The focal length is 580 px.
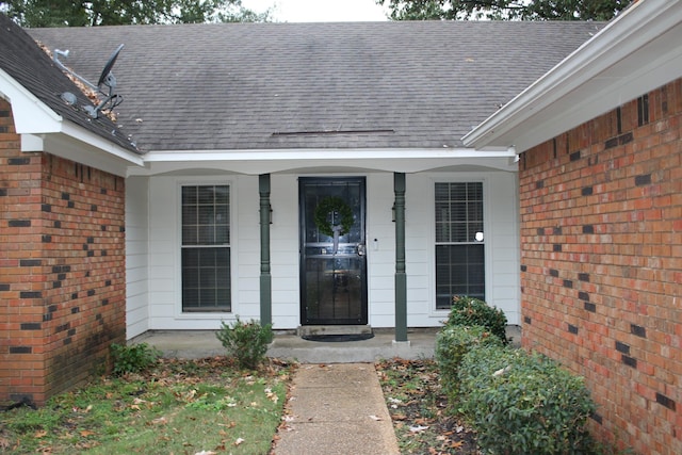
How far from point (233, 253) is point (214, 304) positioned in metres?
0.84

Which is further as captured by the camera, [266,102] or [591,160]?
[266,102]

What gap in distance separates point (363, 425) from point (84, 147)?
3942mm

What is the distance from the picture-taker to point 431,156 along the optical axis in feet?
24.0

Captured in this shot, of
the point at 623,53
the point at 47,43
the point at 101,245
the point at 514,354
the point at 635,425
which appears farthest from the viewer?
the point at 47,43

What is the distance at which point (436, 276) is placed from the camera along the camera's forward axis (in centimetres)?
893

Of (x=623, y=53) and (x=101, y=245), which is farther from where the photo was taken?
(x=101, y=245)

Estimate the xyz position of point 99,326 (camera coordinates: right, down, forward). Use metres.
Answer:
(-2.83, 1.16, 6.86)

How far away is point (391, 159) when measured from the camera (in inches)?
293

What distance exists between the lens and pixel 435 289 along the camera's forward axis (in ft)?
29.2

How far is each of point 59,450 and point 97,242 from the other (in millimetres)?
3012

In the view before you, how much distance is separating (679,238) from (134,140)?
6.56m

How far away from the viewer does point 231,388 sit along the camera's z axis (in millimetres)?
6219

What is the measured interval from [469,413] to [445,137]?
13.7ft

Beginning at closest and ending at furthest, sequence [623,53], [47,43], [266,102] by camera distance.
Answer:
[623,53]
[266,102]
[47,43]

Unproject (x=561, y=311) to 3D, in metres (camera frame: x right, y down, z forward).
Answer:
(1.81, 0.69, 4.82)

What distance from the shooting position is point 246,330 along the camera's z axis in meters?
6.90

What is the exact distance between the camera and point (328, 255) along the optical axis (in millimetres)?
8828

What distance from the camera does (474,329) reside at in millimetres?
5566

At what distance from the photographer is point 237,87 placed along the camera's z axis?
9.13 meters

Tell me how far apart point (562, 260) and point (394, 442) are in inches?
78.8

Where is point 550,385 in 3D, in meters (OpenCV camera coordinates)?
(1.27, 0.95, 3.54)
